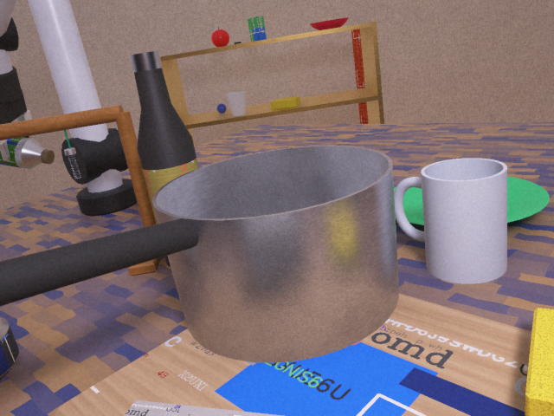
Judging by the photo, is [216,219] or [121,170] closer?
[216,219]

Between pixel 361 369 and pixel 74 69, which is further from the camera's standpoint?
pixel 74 69

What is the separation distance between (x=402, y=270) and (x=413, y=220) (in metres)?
0.09

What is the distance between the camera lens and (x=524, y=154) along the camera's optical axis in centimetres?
73.8

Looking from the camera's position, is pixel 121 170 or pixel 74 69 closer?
pixel 74 69

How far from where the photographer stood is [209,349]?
37.6cm

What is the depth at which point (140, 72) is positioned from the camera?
1.583 feet

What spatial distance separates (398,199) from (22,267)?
33.6 centimetres

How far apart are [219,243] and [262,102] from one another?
7.701ft

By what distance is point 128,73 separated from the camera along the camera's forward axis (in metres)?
2.56

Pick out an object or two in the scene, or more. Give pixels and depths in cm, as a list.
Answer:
- bottle (27, 153): 99.7 cm

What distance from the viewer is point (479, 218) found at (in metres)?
0.39

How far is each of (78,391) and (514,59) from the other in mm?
2705

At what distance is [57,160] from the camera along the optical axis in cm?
272.7

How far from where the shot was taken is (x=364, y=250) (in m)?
0.34

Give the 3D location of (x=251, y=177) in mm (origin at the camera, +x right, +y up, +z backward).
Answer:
(-27, 32, -499)

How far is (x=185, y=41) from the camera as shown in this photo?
2497 mm

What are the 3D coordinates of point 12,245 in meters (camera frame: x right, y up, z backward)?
(-0.390, -0.056, -0.705)
